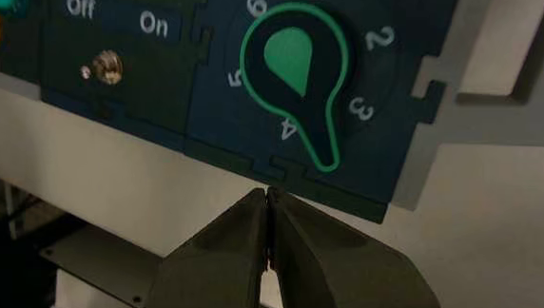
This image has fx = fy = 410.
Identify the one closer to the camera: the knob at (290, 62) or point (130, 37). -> The knob at (290, 62).
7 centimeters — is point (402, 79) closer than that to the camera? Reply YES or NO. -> NO.
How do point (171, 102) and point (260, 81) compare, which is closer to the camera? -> Point (260, 81).
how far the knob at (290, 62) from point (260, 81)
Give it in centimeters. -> About 1.4 centimeters.
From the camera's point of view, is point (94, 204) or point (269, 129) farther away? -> Point (94, 204).
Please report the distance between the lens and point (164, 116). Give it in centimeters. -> About 20.0 centimeters.
